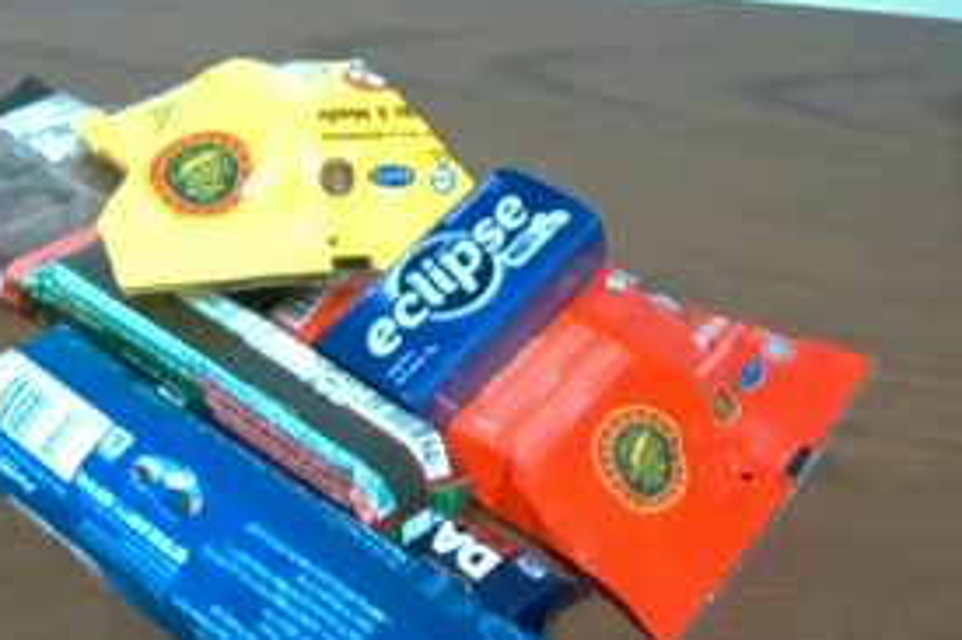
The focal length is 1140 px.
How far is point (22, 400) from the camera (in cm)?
26.6
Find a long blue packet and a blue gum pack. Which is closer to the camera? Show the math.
Long blue packet: pixel (271, 617), depth ≈ 23.7 cm
Blue gum pack: pixel (456, 267), depth ≈ 30.1 cm
Compare the depths: 23.7 < 30.1
Closer to the camera: long blue packet
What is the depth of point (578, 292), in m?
0.316
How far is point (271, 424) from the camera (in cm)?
27.6
